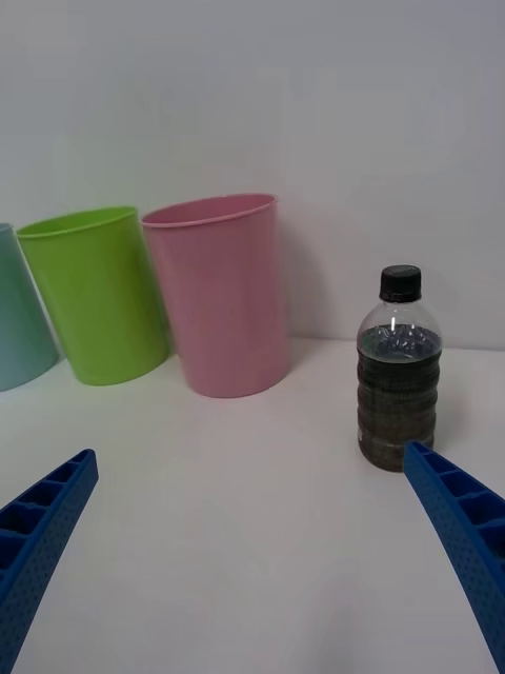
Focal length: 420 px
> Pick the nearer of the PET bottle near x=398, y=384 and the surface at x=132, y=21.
PET bottle near x=398, y=384
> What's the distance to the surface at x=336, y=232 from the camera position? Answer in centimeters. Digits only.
54.9
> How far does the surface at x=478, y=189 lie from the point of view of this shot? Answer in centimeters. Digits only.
46.0
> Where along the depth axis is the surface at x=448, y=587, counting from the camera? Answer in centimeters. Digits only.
28.1
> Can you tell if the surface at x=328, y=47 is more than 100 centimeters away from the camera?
no
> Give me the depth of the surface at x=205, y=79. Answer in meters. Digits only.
0.516
